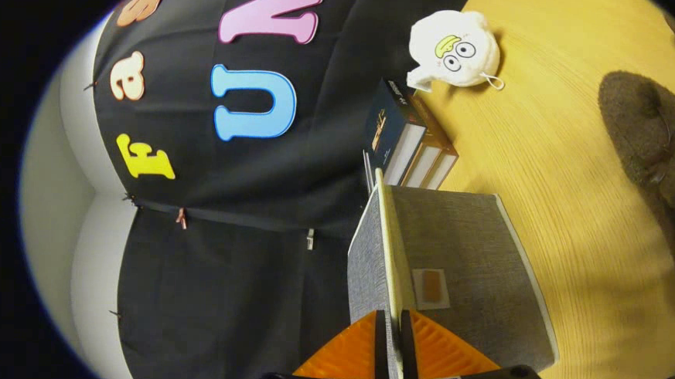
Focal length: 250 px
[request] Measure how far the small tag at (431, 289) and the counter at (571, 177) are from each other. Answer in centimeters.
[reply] ~19.7 cm
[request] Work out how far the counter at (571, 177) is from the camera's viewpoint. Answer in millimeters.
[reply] 178 mm, roughly.
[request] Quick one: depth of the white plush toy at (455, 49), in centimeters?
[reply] Around 28.8 cm.
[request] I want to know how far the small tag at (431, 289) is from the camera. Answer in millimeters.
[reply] Somewhere near 179 mm.
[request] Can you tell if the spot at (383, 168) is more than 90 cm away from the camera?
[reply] no
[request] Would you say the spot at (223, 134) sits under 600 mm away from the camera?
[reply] no
